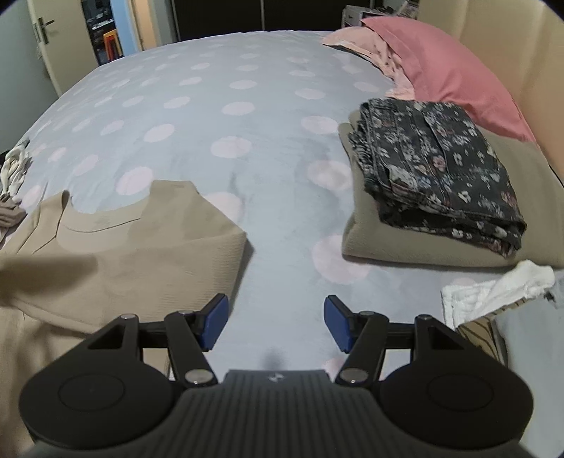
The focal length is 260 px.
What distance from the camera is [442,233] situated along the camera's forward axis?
26.1cm

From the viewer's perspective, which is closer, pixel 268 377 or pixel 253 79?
pixel 268 377

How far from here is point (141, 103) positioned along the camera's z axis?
57.7 cm

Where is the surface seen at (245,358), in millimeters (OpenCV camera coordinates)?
(-30, 120, 233)

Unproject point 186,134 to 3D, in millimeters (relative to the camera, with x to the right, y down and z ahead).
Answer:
(-175, -195, 458)

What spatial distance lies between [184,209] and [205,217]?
0.116ft

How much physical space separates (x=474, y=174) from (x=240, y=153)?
35.3 cm

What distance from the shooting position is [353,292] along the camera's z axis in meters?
0.270

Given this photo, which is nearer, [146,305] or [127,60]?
[146,305]

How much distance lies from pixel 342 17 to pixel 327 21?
0.133 m

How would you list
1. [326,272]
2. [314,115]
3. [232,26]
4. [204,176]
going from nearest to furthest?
[326,272] < [204,176] < [314,115] < [232,26]

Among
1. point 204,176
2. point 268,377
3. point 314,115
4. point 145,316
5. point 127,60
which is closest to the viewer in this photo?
point 268,377

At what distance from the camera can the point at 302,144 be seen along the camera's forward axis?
0.423 m

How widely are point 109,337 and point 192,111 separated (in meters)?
0.557

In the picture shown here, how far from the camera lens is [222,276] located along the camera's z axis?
0.259 m

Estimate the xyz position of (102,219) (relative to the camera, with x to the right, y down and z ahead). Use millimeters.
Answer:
(-268, -24, 340)

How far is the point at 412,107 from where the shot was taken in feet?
1.046

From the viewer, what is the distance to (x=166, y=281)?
9.95 inches

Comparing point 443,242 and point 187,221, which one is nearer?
point 443,242

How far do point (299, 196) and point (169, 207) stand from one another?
18.0 cm

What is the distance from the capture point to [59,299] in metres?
0.253

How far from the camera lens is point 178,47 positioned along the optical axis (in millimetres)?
971

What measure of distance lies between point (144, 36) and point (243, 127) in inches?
130.81
